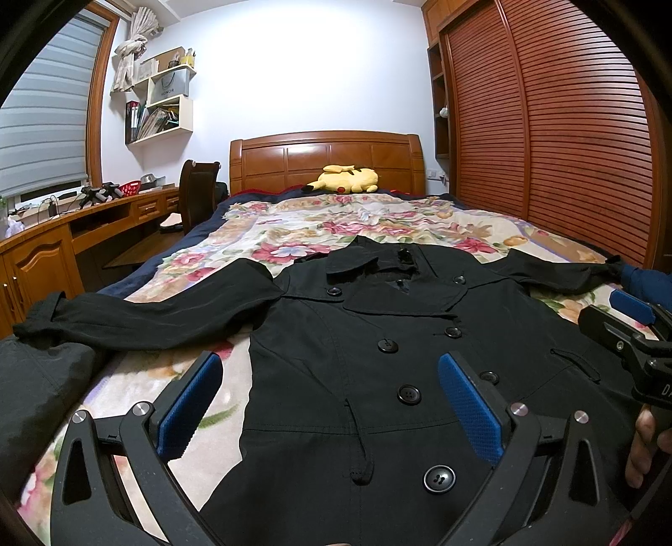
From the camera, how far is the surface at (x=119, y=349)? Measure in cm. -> roughly 22.4 cm
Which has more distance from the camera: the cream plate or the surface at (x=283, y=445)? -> I can't answer that: there isn't a cream plate in the photo.
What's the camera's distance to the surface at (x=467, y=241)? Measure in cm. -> roughly 65.7 cm
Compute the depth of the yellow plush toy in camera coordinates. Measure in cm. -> roughly 150.1 cm
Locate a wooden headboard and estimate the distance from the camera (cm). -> (x=328, y=160), 161.8 cm
